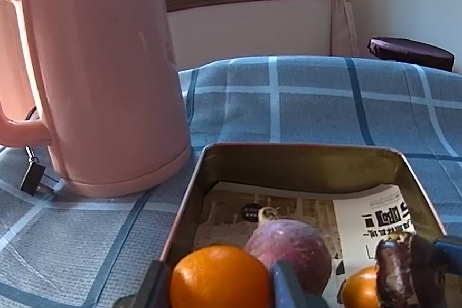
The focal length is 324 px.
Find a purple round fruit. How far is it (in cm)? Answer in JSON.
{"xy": [291, 251], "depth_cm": 14.1}
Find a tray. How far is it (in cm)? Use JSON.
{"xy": [299, 155], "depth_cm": 23.1}
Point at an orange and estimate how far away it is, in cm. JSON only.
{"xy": [219, 290], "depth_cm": 10.9}
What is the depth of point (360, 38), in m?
2.231
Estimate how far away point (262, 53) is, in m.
1.615
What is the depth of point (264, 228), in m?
0.157
